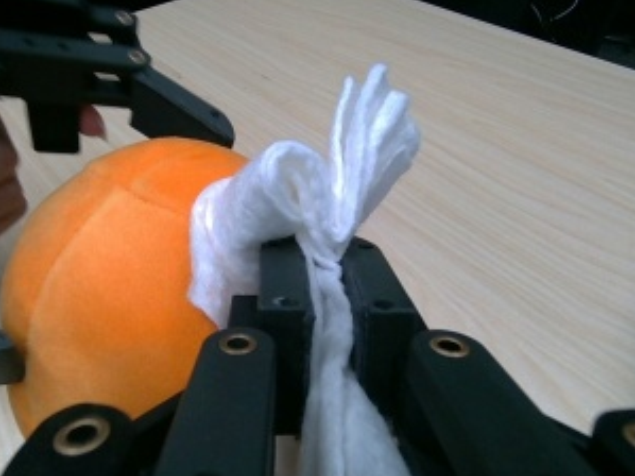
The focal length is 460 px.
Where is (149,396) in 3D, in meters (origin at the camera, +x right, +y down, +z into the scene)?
(-0.035, 0.033, 0.093)

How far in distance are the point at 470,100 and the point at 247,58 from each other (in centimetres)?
20.7

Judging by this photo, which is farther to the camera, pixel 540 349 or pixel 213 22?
pixel 213 22

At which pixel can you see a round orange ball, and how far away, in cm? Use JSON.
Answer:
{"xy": [107, 290], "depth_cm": 9.8}

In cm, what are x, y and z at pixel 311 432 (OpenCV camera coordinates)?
(-0.1, 3.0, 7.2)

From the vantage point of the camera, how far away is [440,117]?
380mm

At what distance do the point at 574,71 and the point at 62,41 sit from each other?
0.447 meters

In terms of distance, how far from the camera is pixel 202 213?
4.00 inches

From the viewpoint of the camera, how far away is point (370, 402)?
77 millimetres

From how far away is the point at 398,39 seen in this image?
0.480 metres

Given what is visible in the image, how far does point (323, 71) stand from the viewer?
42.6cm

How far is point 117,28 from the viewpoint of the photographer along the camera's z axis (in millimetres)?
154

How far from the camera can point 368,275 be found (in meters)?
0.087

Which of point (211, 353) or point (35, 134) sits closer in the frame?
point (211, 353)

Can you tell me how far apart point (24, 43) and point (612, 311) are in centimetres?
28.9

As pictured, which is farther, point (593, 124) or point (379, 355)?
point (593, 124)

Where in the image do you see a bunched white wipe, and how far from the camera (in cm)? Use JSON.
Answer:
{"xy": [319, 181], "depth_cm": 9.2}

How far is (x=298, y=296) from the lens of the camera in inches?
2.99

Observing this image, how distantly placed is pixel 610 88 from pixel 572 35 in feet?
4.550
